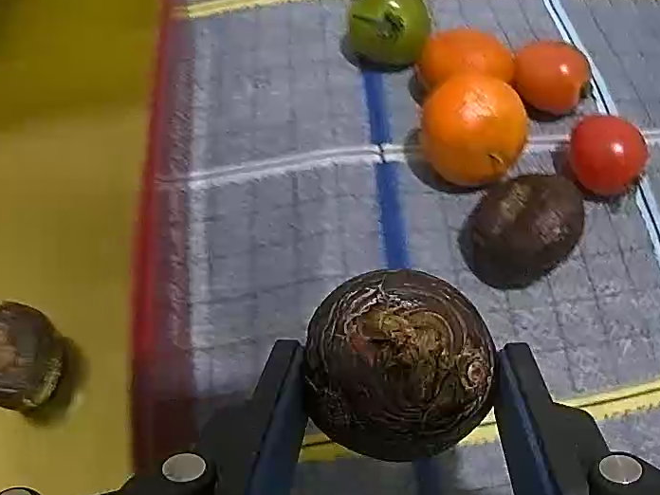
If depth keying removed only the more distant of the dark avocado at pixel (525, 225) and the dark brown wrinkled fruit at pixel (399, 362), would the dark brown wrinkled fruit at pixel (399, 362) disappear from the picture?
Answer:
No
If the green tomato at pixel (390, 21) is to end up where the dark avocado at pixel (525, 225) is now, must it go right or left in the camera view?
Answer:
Right
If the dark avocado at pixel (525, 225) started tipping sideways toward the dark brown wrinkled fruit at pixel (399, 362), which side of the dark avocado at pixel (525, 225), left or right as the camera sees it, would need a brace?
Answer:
Left
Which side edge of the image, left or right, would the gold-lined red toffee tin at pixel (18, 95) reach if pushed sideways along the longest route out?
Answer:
Right
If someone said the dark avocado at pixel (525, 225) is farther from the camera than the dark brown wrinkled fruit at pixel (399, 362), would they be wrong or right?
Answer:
Right
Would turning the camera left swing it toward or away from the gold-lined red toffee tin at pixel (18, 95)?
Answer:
Toward
